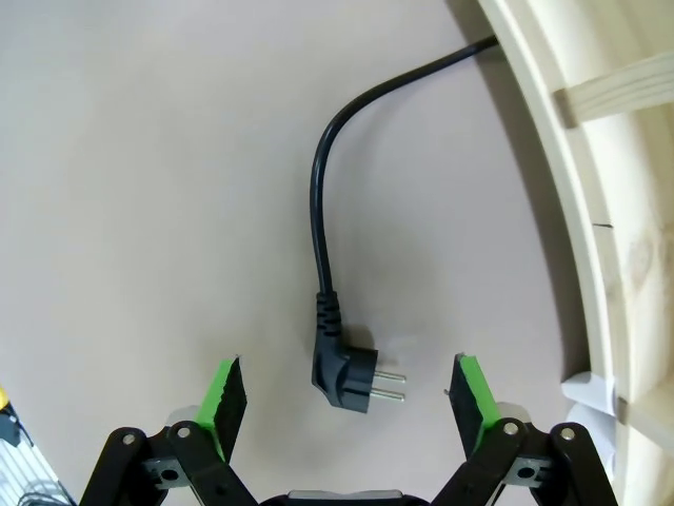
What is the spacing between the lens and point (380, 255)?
21.7 centimetres

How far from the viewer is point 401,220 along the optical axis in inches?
8.49

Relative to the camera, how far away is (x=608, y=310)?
6.92 inches

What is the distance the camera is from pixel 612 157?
153 mm

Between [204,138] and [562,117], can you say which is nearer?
[562,117]

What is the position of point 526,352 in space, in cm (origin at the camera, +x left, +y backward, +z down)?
(-12.9, -23.4, 6.3)

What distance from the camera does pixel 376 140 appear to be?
209mm

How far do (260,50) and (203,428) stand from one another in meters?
0.20

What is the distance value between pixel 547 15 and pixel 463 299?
17.1cm

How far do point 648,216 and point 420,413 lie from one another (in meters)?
0.18

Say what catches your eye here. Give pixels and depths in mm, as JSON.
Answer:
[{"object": "small angled black plug", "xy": [339, 376], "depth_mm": 196}]

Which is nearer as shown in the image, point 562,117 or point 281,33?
point 562,117

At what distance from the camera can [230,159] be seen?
0.664 ft

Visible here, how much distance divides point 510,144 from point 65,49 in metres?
0.30

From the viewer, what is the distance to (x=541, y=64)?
15.5cm

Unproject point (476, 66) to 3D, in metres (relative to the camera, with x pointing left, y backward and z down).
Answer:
(-0.088, -0.209, -0.123)

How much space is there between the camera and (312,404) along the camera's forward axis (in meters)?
0.22
